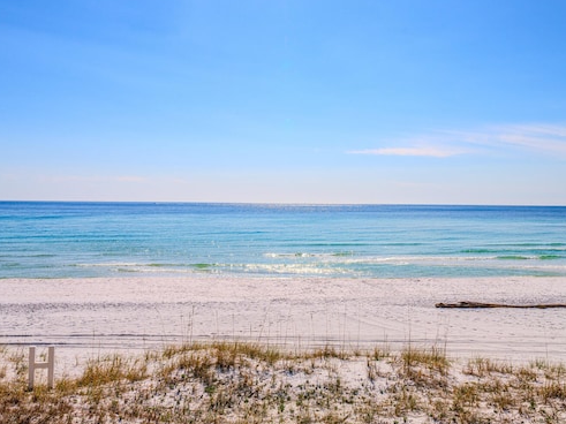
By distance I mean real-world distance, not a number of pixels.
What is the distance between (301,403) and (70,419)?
3.89 meters

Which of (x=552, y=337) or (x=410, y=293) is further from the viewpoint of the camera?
(x=410, y=293)

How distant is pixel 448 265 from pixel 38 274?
92.4 feet

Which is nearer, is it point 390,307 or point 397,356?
point 397,356

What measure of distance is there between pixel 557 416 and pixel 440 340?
692 centimetres

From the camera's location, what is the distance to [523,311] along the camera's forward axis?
1927 centimetres

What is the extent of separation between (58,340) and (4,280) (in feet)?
50.1

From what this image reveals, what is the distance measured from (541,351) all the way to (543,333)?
8.50 feet

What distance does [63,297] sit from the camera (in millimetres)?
22487

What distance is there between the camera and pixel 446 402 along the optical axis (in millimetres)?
8513

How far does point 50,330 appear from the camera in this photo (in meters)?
16.3

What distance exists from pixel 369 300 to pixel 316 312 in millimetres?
3817

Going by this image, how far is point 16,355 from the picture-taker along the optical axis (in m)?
12.1

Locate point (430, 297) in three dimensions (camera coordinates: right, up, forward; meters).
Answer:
(7.22, -4.20, 22.38)

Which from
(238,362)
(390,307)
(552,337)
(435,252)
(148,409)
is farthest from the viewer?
(435,252)

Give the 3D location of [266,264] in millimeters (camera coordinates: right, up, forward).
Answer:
(-1213, -4077, 36012)

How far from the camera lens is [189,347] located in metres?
12.0

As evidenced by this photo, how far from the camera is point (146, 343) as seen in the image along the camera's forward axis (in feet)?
47.9

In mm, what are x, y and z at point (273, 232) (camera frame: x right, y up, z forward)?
(-1232, -2858, 65048)

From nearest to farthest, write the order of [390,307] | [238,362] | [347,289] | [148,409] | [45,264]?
[148,409]
[238,362]
[390,307]
[347,289]
[45,264]

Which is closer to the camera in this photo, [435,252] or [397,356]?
[397,356]

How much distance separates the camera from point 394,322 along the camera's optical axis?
17675 millimetres

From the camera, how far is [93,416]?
8116 millimetres
